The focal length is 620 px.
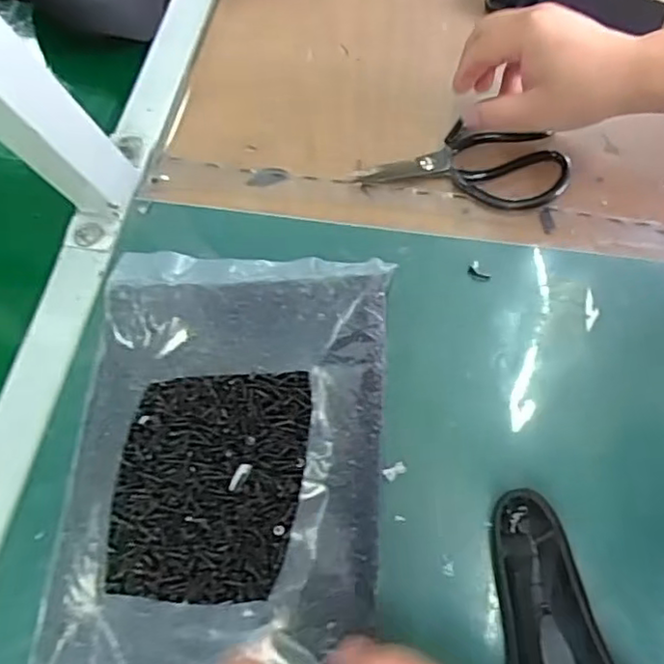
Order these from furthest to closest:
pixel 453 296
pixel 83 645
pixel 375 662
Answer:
1. pixel 453 296
2. pixel 83 645
3. pixel 375 662

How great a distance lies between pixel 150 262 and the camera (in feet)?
1.72

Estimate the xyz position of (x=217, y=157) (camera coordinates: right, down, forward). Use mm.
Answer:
(-95, -156, 555)

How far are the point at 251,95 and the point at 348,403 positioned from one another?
0.30 m

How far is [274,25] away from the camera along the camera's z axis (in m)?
0.57

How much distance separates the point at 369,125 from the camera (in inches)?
21.19

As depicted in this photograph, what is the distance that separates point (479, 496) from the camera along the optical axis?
43.3cm

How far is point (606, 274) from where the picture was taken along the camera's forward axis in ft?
1.48

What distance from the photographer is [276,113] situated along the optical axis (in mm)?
553

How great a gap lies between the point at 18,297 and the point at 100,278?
45.2 centimetres

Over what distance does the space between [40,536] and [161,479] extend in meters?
0.11

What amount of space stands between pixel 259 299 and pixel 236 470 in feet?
0.39

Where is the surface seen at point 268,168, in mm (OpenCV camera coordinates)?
(-50, -145, 543)

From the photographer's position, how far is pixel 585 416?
43.2 cm

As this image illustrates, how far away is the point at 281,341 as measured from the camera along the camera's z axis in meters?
0.45

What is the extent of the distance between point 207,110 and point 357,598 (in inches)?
16.43

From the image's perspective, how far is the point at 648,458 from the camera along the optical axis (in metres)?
0.41

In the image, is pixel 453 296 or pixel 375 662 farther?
pixel 453 296

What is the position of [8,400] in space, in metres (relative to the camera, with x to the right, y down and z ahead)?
(-0.226, 0.043, 0.512)

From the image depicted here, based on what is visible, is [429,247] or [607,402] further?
[429,247]

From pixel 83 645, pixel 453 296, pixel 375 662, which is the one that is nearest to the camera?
pixel 375 662

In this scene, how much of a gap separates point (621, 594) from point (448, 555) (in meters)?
0.11
